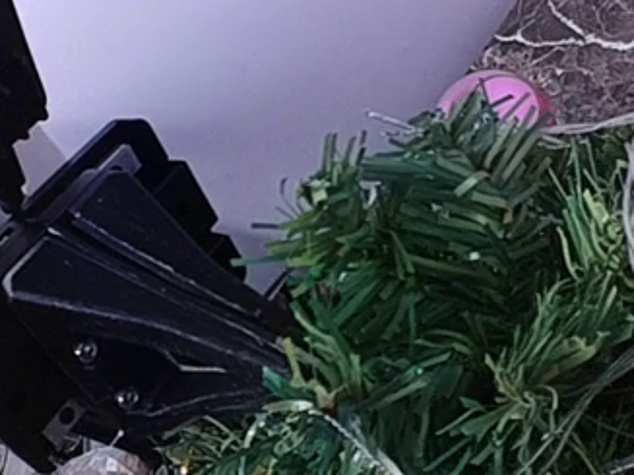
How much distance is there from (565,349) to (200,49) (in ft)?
1.899

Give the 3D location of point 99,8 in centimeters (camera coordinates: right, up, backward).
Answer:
(-20.4, 21.4, -57.6)

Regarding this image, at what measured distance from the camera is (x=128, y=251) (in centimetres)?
15.9

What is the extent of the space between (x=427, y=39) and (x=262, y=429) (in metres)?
0.592

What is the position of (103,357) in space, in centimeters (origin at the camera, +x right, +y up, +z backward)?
(-5.6, -3.2, -16.8)

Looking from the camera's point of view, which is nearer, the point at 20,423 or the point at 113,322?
the point at 113,322

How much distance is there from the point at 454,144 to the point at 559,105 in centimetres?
40.9

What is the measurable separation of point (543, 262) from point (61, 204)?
4.94 inches

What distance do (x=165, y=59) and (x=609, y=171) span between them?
0.548 meters

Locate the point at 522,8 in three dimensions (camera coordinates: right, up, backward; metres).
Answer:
(0.206, 0.228, -0.616)

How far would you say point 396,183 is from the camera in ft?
0.497

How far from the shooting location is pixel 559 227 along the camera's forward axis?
140 mm

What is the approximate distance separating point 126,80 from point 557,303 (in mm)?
578

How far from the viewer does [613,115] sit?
462 millimetres

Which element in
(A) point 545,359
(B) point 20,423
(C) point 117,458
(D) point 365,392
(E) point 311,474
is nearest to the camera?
(A) point 545,359

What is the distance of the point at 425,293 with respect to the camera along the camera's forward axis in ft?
0.483

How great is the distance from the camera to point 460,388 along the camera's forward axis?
0.400 ft

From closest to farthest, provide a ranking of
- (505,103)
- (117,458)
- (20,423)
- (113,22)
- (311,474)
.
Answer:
1. (311,474)
2. (20,423)
3. (505,103)
4. (113,22)
5. (117,458)

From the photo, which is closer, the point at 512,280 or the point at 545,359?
the point at 545,359

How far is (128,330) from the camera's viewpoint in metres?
0.148

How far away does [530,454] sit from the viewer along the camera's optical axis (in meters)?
0.101

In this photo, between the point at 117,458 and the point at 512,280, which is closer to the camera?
the point at 512,280

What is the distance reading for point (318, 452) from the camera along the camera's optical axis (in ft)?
0.482
